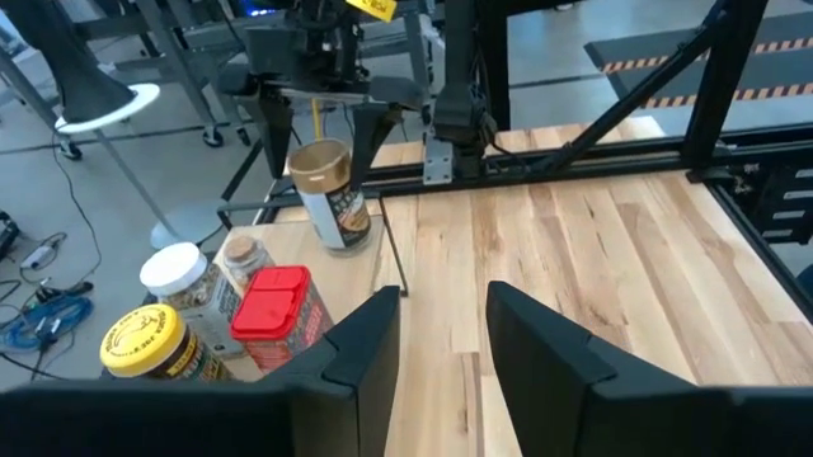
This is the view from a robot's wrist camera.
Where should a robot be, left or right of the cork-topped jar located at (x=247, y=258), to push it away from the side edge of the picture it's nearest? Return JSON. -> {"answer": "left"}
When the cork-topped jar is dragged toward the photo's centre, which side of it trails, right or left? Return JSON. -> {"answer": "left"}
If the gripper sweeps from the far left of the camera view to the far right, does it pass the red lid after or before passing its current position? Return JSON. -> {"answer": "before"}
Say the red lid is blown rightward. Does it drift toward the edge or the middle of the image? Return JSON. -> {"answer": "the middle"}
